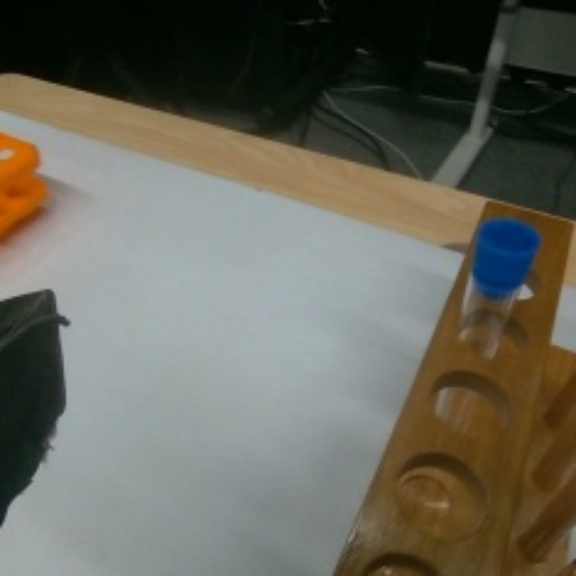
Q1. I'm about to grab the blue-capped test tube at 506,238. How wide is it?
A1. Approx. 1.5 cm

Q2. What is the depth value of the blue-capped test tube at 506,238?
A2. Approx. 14.5 cm

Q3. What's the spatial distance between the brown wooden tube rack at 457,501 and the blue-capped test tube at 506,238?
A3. Approx. 7.1 cm

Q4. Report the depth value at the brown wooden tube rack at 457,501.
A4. Approx. 13.5 cm

